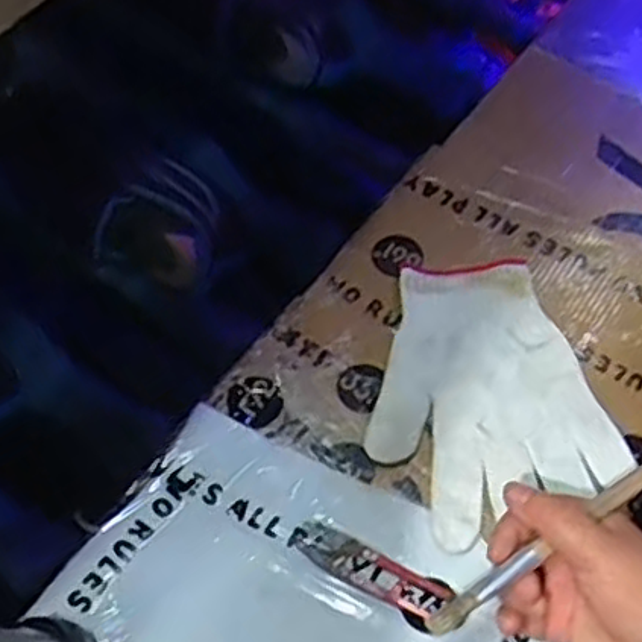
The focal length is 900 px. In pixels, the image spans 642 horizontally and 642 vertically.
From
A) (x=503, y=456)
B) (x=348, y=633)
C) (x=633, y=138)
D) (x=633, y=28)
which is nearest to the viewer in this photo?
(x=348, y=633)

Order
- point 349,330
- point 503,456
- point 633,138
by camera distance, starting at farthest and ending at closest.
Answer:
point 633,138 → point 349,330 → point 503,456

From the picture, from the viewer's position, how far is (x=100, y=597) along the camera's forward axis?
48.4 cm

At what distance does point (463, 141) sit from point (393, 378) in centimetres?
19.7

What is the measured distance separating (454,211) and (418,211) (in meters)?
0.025

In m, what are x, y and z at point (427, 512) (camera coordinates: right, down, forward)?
(0.061, 0.110, 0.508)

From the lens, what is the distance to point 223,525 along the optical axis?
0.508m

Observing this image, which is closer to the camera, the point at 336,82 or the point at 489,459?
the point at 489,459

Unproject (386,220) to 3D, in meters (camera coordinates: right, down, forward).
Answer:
(0.045, -0.068, 0.629)

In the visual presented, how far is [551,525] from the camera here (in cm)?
43.5

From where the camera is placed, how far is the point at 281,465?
20.73 inches

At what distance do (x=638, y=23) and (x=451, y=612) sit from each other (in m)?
0.532

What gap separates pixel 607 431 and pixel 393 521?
0.146m

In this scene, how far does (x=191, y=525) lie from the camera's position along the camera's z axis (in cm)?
50.8

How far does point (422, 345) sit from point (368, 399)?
0.052 meters

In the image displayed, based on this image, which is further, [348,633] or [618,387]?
[618,387]

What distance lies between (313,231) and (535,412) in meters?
0.254

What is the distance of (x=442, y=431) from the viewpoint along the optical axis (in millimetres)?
535

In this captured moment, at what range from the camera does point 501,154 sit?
657 millimetres

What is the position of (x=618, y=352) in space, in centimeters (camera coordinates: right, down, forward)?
(19.0, 2.0, 56.5)

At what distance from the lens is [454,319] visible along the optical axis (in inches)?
22.54

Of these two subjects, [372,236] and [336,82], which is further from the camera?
[336,82]

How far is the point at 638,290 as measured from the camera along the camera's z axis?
596mm
